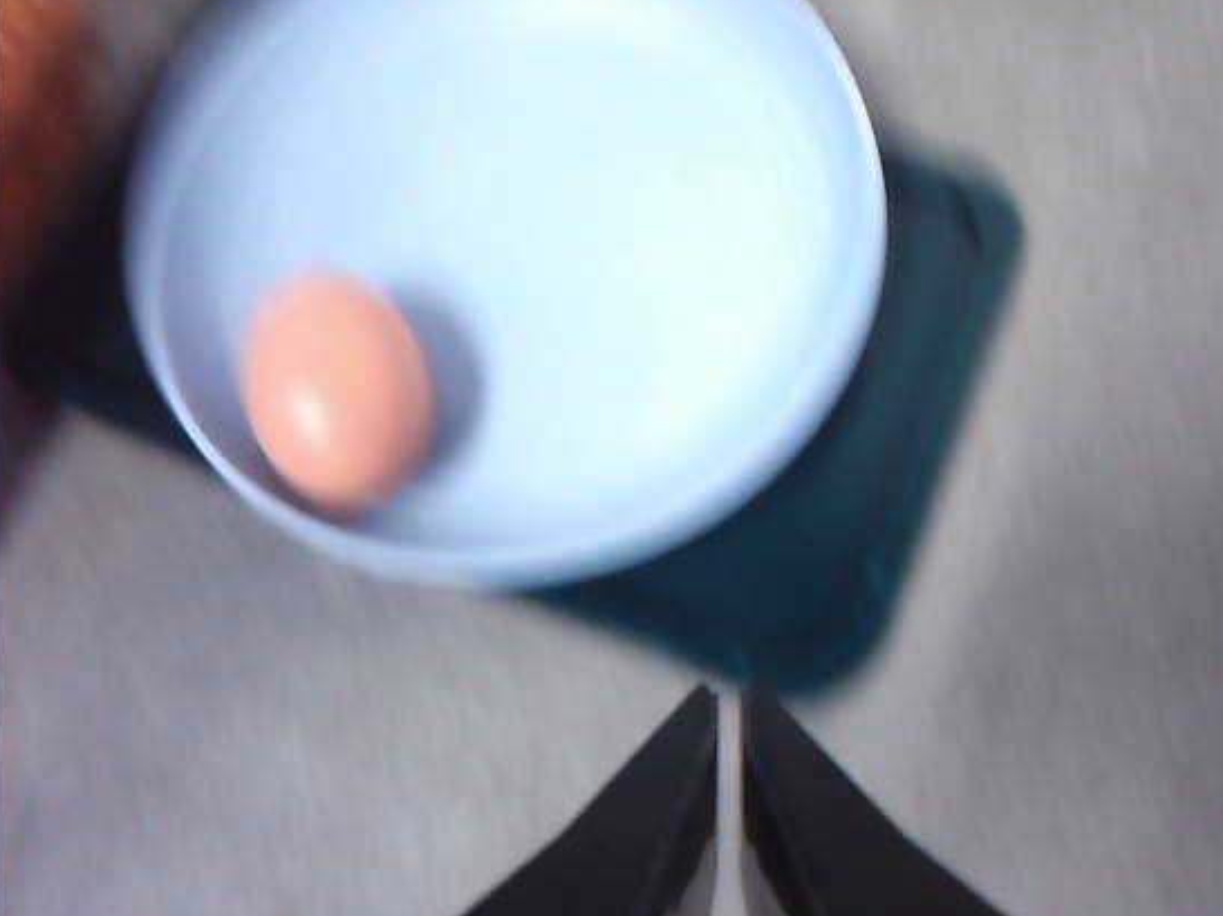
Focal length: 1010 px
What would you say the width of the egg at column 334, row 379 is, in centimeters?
4.5cm
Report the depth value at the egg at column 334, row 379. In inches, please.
9.5in
